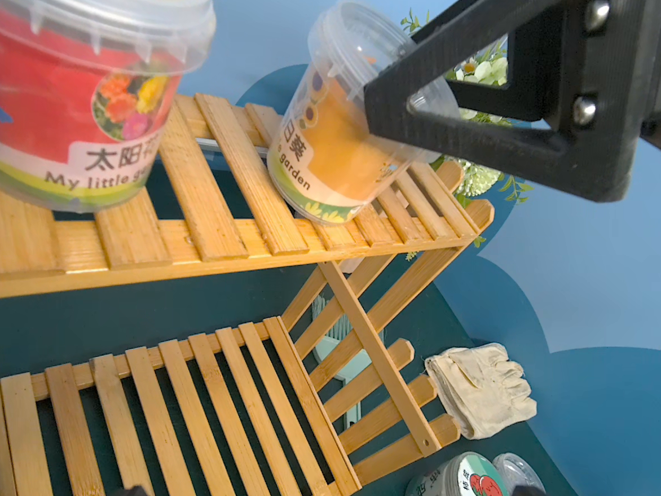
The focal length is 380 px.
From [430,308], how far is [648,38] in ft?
1.98

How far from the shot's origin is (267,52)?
53.6 cm

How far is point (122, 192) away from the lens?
129mm

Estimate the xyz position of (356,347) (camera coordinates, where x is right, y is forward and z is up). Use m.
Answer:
(0.026, 0.377, -0.096)

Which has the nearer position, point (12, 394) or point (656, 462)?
point (12, 394)

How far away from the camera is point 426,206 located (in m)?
0.25

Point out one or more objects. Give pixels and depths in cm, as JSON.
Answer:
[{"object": "shelf", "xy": [205, 228], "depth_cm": 14.7}]

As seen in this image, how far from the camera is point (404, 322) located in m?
0.61

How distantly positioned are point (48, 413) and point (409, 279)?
31.7 cm

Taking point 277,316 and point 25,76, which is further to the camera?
point 277,316

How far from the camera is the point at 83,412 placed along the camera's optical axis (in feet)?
1.00

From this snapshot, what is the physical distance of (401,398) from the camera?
1.079ft

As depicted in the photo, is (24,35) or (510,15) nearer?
(24,35)

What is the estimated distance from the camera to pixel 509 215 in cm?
68.4

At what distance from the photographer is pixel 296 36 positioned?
0.54m

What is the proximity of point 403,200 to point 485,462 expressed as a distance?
317mm

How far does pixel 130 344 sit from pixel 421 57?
14.35 inches

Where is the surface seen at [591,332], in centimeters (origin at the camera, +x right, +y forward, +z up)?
(42.0, 60.4, -12.9)
